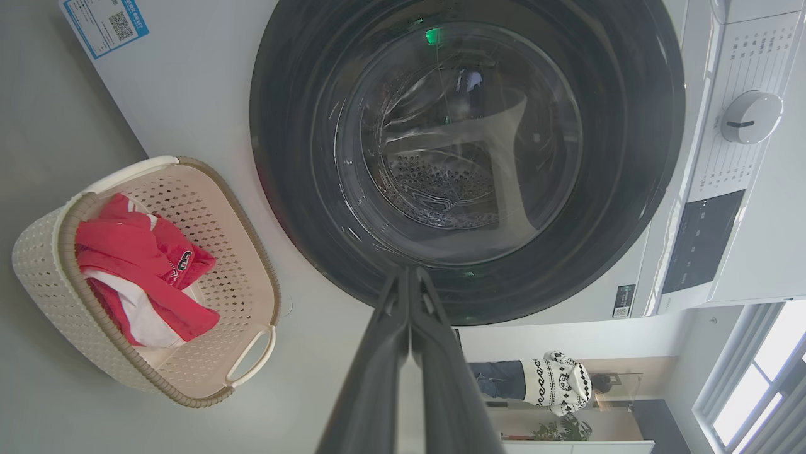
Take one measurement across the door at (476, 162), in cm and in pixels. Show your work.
Actual size ≈ 43.5 cm
Edges: (255, 162), (675, 162)
Apparent size = 675 − 255 = 420 px
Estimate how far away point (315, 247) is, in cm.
40.1
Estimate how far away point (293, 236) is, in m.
0.397
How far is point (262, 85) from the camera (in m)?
0.307
